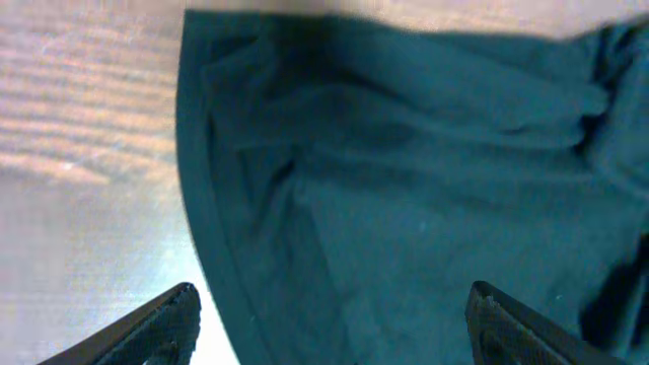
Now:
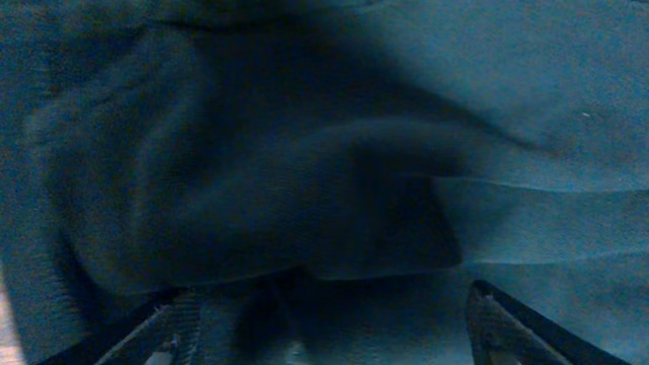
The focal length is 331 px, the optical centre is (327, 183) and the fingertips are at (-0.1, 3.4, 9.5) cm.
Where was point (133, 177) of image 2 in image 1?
[247, 93]
